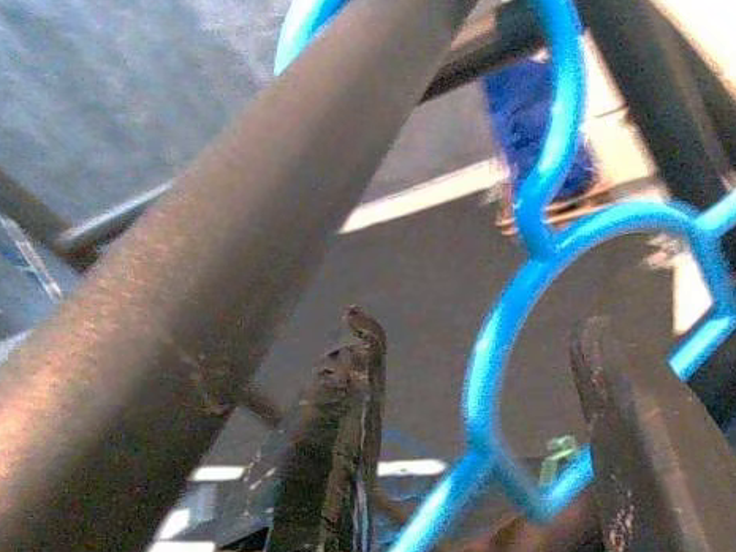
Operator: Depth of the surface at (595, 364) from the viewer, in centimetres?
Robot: Approximately 8.6 cm
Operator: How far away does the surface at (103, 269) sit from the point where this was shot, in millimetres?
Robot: Approximately 66 mm
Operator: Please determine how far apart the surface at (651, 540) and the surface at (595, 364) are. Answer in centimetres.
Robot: Approximately 2.6 cm
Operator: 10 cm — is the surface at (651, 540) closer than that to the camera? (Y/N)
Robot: Y
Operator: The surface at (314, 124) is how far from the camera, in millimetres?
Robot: Approximately 75 mm
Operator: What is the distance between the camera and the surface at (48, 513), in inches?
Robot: Approximately 2.1 in
